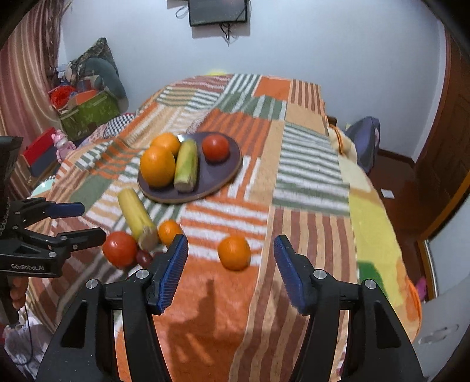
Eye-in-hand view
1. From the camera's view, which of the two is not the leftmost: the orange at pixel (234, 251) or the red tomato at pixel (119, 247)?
the orange
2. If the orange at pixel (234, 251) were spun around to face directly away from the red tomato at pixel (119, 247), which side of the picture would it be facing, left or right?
right
